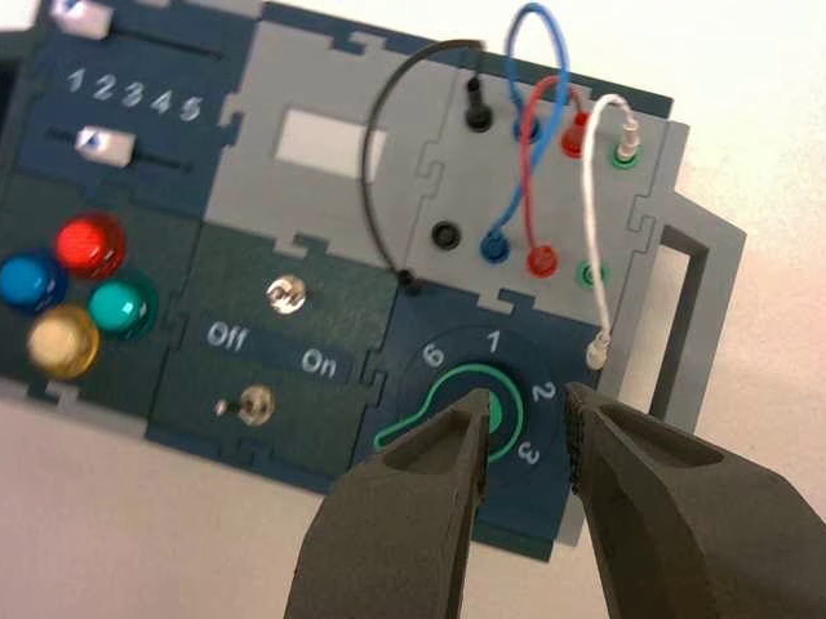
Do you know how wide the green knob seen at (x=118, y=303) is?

About 25 millimetres

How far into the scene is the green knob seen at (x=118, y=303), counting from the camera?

About 251 millimetres

